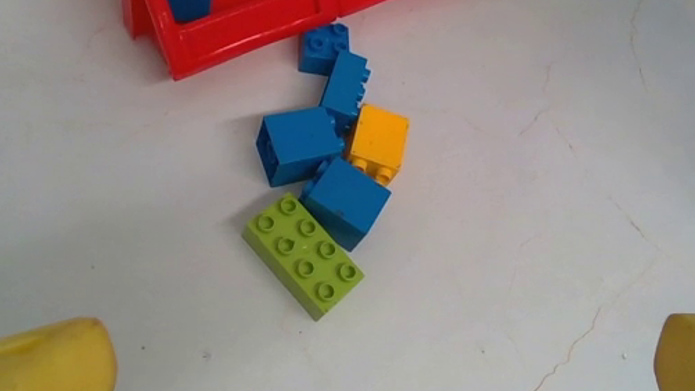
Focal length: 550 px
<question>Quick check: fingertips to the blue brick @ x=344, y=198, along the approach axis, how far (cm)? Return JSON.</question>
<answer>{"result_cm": 18.8}</answer>
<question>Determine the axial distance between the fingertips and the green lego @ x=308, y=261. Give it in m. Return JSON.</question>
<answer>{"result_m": 0.161}</answer>
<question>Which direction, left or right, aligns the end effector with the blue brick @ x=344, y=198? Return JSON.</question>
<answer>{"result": "left"}</answer>
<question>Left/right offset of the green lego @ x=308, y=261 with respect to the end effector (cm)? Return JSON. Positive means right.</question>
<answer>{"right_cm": -3.8}</answer>
